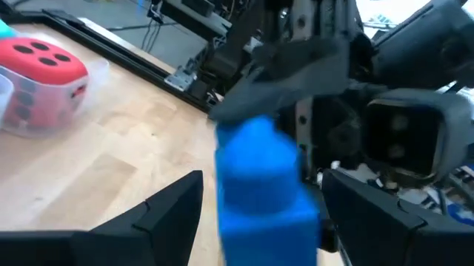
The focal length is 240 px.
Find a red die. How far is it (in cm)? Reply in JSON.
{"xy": [45, 71], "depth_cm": 25.8}
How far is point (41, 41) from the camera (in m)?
0.293
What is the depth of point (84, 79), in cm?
29.8
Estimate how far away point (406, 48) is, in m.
0.176
